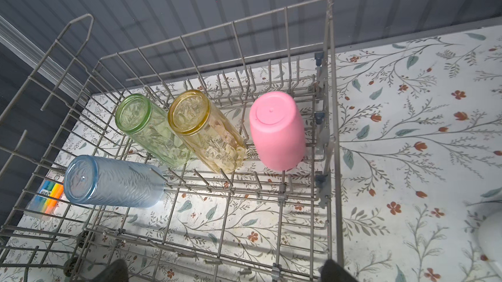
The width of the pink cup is 6.7 centimeters.
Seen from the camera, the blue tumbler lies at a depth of 27.9 centimeters.
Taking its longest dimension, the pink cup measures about 11.5 centimeters.
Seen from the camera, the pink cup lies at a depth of 23.9 centimeters.
